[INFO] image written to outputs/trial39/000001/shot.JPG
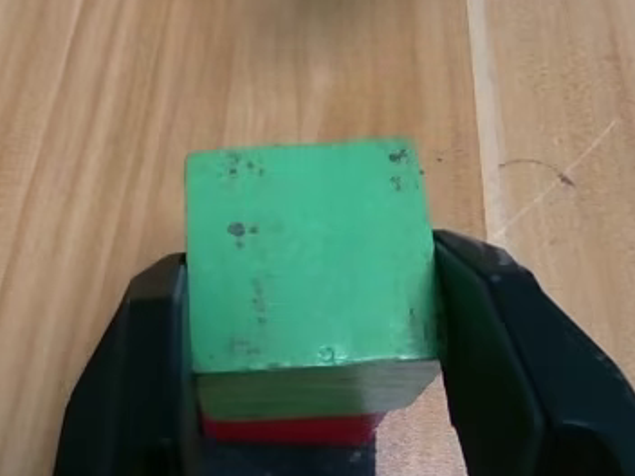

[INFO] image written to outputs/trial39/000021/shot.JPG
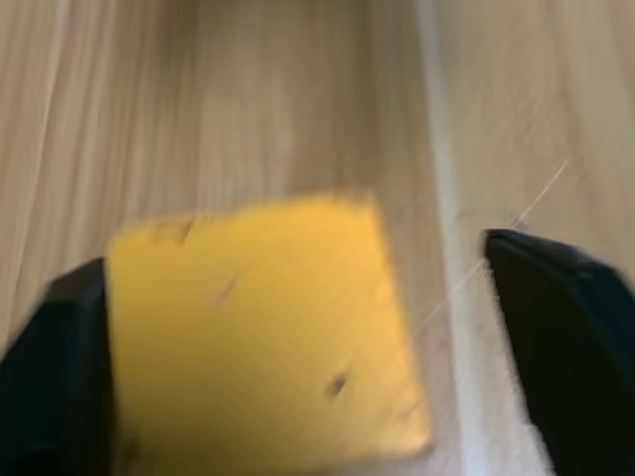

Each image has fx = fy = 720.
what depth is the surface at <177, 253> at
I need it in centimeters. Estimated at 11 centimeters.
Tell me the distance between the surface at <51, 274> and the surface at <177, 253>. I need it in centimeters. It's about 12 centimeters.
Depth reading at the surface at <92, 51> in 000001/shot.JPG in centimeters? The camera is 23 centimeters from the surface at <92, 51> in 000001/shot.JPG.
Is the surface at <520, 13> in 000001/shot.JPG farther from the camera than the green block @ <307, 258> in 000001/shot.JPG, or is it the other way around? It would be the surface at <520, 13> in 000001/shot.JPG.
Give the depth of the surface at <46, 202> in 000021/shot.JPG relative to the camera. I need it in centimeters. It's roughly 23 centimeters from the lens.
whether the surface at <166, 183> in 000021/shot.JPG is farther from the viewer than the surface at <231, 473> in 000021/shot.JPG yes
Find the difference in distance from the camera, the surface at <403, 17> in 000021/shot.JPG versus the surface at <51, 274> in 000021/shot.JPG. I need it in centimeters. I'd say 5 centimeters.
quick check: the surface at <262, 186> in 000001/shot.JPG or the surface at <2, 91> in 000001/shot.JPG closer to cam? The surface at <262, 186> in 000001/shot.JPG sits closer.
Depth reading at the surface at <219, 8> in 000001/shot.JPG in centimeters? I'd say 25 centimeters.
